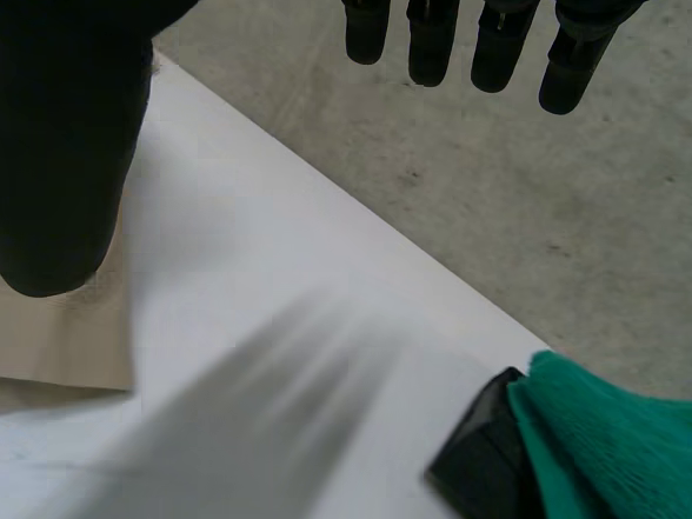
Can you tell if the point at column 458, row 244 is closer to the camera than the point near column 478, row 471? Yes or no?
No
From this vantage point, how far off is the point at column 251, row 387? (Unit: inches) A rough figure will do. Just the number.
11
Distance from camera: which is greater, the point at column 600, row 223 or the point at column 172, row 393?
point at column 600, row 223
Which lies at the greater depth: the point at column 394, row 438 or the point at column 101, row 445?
point at column 394, row 438
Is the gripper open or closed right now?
Open, with fingers extended
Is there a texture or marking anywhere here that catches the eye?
The grey floor is mottled with darker specks and blotches.
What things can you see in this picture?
Black robot fingers, white surface, green fuzzy cloth, black object, flat brown item, grey floor
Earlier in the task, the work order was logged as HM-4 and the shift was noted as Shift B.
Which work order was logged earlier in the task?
The work order logged earlier was HM-4.
